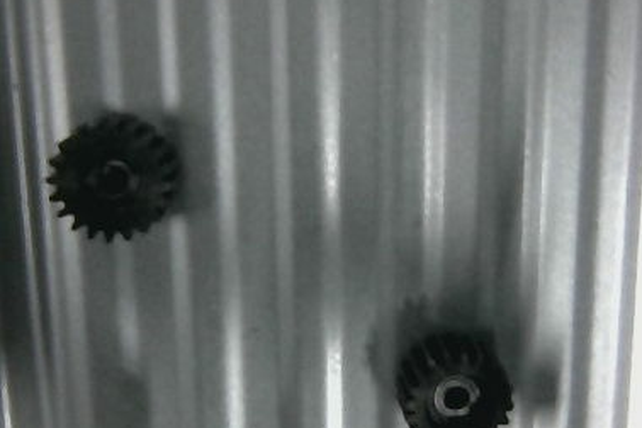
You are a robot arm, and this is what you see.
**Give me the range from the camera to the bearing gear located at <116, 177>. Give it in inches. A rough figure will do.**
I'd say 5 inches.

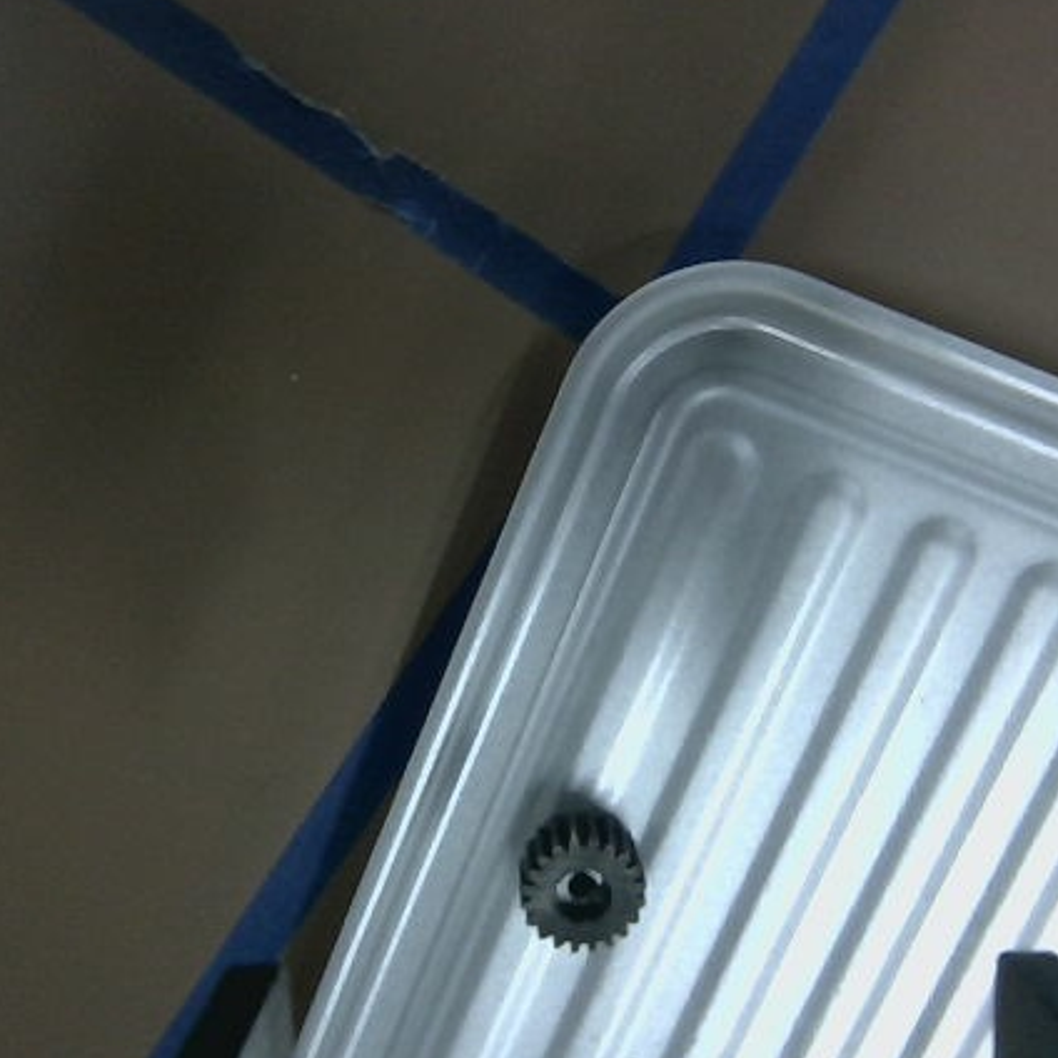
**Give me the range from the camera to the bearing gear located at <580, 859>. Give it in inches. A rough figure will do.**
I'd say 8 inches.

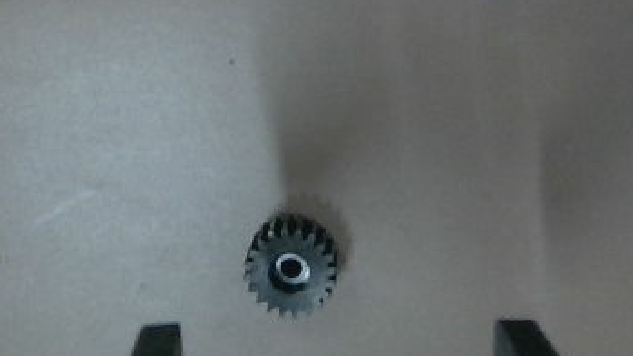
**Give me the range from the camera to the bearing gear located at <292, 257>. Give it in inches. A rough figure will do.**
I'd say 8 inches.

